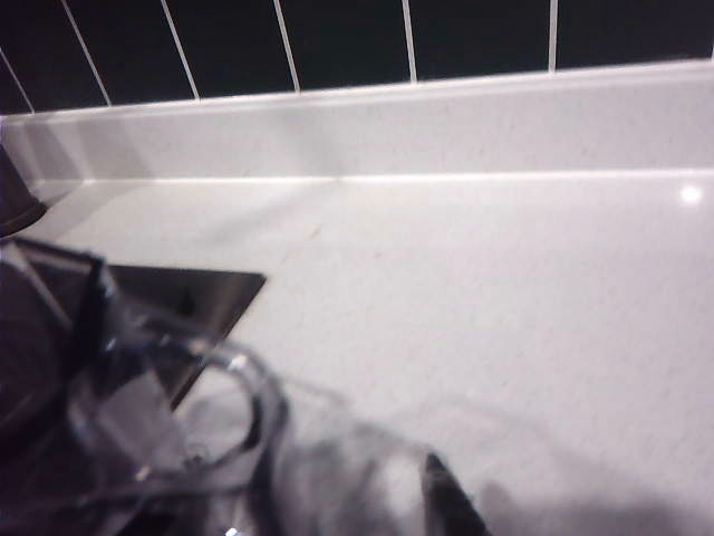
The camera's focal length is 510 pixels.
Q: Say the depth of pixel column 652, row 228.
A. 3.8 inches
B. 6.0 inches
C. 9.7 inches
A: C
Q: Say the depth of pixel column 80, row 175.
A. 35.5 inches
B. 16.4 inches
C. 24.1 inches
A: B
Q: Say the depth of the mug at pixel column 167, row 414.
A. 7.7 inches
B. 14.9 inches
C. 4.0 inches
A: A
Q: Say the depth of pixel column 578, row 240.
A. 15.8 inches
B. 9.8 inches
C. 6.1 inches
A: B
Q: Say the depth of pixel column 440, row 391.
A. 5.0 inches
B. 3.4 inches
C. 7.4 inches
A: C
Q: Say the depth of pixel column 682, row 178.
A. 16.6 inches
B. 7.3 inches
C. 25.1 inches
D. 11.0 inches
A: D
Q: Compare the depth of pixel column 584, row 345 and pixel column 508, row 44. Which is farther?
A. pixel column 584, row 345
B. pixel column 508, row 44
A: B
Q: Can you estimate how far the mug at pixel column 167, row 414 is from pixel column 440, row 391?
A. 2.0 inches
B. 4.1 inches
A: B
